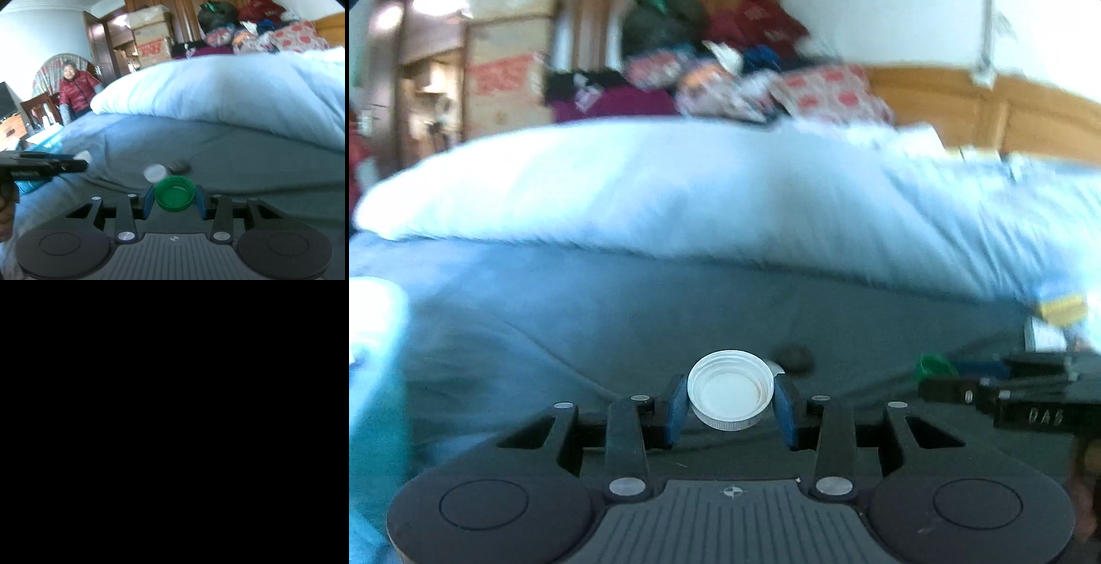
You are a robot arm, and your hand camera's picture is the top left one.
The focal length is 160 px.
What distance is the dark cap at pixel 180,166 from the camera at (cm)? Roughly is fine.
30 cm
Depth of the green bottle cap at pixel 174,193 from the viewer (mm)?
132 mm
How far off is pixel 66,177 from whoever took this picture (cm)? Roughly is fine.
33 cm
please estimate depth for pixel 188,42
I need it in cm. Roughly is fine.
154 cm
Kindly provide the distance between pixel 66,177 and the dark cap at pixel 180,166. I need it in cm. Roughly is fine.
28 cm
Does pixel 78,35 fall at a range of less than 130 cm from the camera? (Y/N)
N
